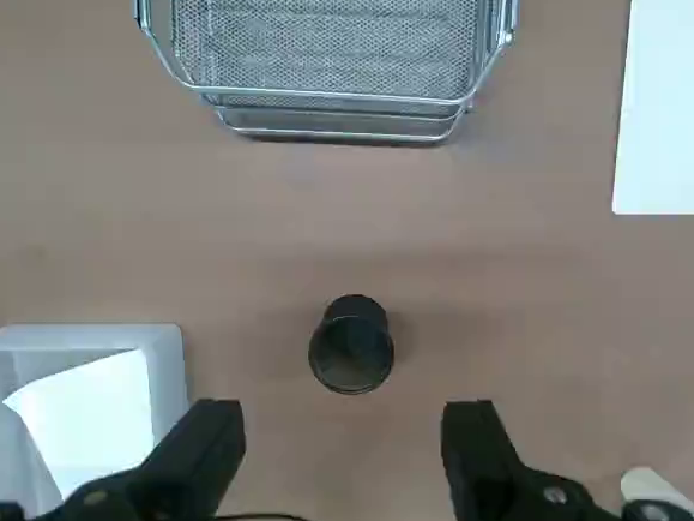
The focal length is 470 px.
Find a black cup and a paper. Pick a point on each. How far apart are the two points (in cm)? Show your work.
Black cup: at (350, 345), depth ≈ 57.2 cm
Paper: at (78, 417), depth ≈ 60.3 cm
Gap in the image plane ≈ 37.3 cm
Depth gap = 60.3 − 57.2 = 3.1 cm
Straight-line distance = √(gap in the image plane² + depth gap²) = √(37.3² + 3.1²) = 37.4 cm
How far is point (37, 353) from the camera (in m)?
0.591
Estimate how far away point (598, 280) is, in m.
0.571
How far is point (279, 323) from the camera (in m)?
0.581
